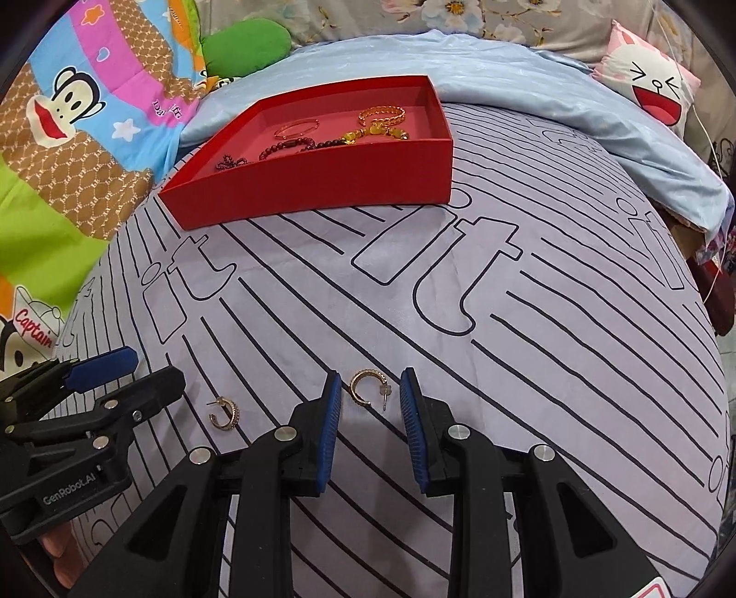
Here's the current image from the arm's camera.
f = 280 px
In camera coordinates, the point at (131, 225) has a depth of 11 in.
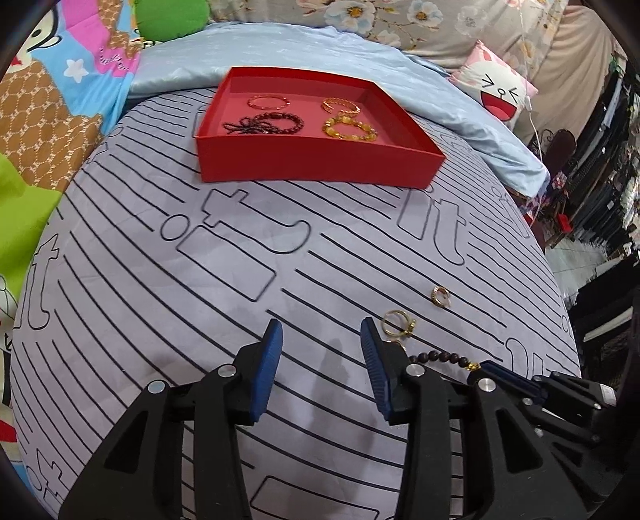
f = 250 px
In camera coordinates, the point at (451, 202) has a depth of 10 in.
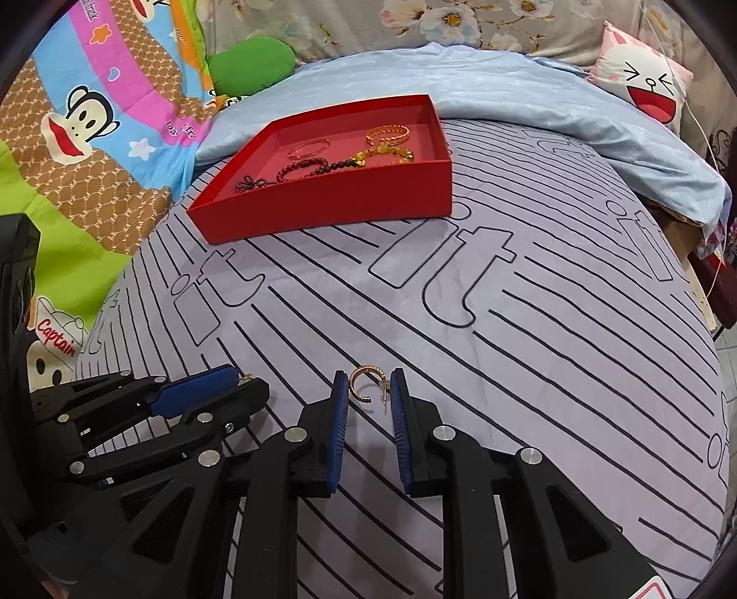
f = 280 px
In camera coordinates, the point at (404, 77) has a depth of 18 in.
